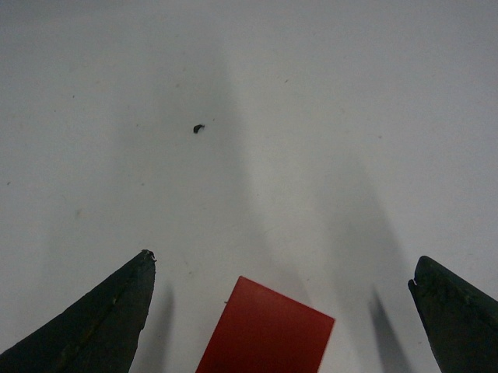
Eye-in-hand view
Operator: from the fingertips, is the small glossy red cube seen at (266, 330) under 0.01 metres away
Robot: no
